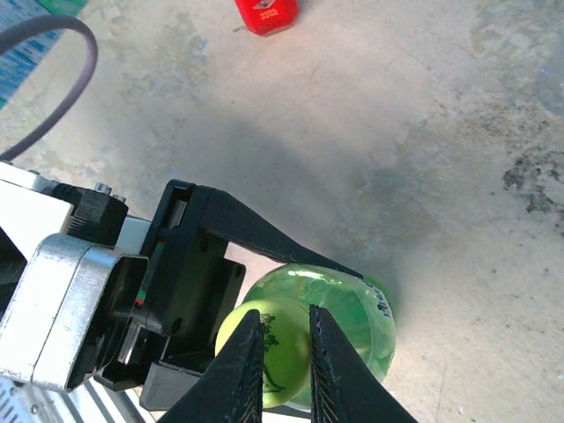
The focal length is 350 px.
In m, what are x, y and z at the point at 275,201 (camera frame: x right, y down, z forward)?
(-0.007, -0.008, 0.348)

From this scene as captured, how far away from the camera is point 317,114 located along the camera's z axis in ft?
1.165

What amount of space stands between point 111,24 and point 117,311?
0.502 meters

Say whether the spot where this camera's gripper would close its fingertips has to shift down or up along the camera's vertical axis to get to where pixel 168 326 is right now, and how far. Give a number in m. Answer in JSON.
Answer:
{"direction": "down", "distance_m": 0.020}

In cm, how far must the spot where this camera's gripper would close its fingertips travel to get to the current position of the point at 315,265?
5.9

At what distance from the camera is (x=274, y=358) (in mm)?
94

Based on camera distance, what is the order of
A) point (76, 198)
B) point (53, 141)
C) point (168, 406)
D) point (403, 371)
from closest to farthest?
point (76, 198) → point (168, 406) → point (403, 371) → point (53, 141)

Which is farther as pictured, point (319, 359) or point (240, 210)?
point (240, 210)

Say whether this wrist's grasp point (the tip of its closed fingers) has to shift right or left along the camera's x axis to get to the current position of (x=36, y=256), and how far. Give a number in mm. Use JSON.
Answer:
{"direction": "left", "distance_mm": 71}

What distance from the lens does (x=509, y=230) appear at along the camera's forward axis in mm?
281

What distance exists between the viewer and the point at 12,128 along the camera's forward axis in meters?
0.491

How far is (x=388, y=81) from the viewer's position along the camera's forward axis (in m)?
0.340

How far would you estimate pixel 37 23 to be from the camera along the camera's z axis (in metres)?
0.161

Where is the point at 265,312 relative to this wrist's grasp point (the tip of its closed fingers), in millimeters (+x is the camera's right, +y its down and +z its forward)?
(-6, -3, 3)

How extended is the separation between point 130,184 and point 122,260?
0.330 metres

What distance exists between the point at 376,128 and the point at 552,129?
0.144m

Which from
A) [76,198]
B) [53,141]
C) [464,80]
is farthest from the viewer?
[53,141]

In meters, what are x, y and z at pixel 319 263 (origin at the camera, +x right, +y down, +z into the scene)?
(0.017, 0.024, 0.156)

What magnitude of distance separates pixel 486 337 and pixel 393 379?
0.081m

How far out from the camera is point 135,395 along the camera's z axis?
0.350 metres

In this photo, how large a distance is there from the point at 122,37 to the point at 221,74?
0.178m

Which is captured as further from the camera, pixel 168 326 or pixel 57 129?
pixel 57 129

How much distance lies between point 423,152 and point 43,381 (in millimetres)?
312

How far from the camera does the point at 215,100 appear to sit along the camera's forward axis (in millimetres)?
397

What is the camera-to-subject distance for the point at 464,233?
0.291 meters

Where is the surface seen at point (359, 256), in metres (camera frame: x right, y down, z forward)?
(0.070, 0.042, 0.312)

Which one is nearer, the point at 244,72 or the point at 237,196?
the point at 237,196
